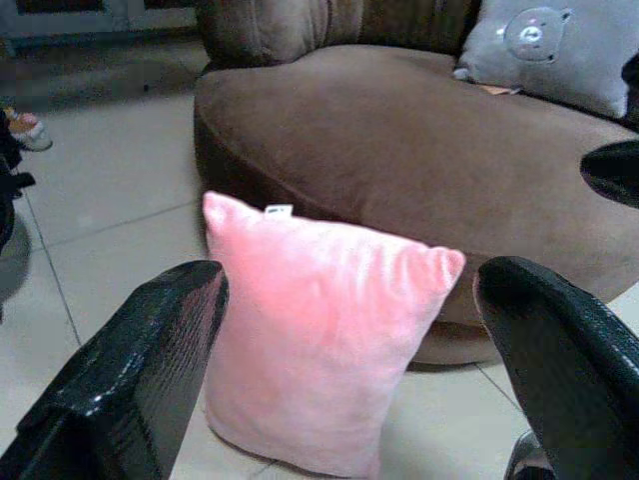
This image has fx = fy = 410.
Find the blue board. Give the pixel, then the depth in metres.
I can't spot any blue board.
